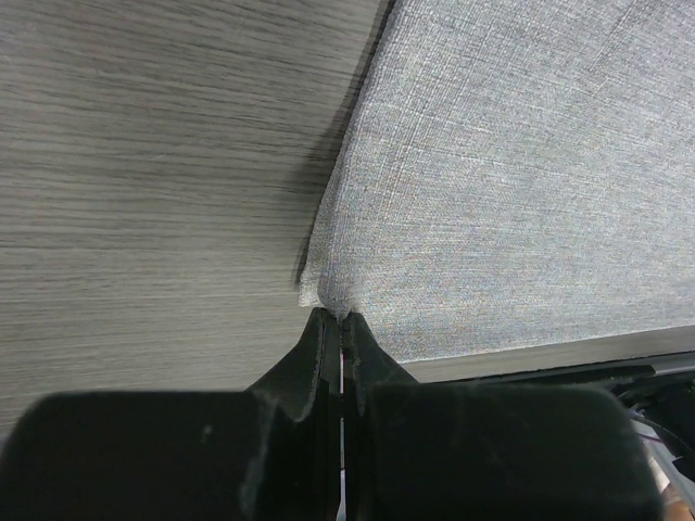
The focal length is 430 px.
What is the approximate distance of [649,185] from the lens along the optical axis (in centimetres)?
18.4

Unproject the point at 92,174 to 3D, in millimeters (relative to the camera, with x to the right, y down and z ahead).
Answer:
(-71, -25, 117)

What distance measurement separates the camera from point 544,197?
17.0cm

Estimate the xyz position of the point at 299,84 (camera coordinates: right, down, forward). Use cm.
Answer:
(-1.3, -4.8, 11.3)

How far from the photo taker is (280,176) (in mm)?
135

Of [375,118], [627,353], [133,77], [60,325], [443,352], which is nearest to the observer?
[133,77]

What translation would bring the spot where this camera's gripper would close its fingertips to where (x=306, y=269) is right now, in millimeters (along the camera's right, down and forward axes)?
(-13, -16, 19)

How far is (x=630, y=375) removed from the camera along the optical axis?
1.324 feet

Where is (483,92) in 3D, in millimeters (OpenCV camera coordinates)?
(40, -51, 126)

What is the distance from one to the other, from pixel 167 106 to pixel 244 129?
0.020 meters

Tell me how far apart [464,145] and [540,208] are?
0.185 feet

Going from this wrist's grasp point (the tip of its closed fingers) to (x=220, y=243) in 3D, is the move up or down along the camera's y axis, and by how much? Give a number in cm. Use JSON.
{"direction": "up", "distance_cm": 2.5}

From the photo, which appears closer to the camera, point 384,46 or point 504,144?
point 384,46

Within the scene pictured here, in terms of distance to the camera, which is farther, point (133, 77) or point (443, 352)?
point (443, 352)

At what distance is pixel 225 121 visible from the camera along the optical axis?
0.379ft

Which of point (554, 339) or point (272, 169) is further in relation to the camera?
point (554, 339)

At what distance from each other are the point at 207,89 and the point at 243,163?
24mm

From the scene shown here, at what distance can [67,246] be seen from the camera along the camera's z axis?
13.3 cm

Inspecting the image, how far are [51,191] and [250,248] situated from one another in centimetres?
6.2

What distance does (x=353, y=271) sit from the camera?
0.545 feet

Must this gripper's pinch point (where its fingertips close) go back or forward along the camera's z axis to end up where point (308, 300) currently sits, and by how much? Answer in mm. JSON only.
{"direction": "forward", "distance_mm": 29}

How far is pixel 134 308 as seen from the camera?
0.163 meters

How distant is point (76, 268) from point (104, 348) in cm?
5.1

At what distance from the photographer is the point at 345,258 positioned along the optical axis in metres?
0.160

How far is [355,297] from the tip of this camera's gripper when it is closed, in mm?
28

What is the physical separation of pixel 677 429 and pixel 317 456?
1.823 ft

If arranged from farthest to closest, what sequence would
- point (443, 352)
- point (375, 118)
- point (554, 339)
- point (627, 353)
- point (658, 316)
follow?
point (627, 353) → point (658, 316) → point (554, 339) → point (443, 352) → point (375, 118)
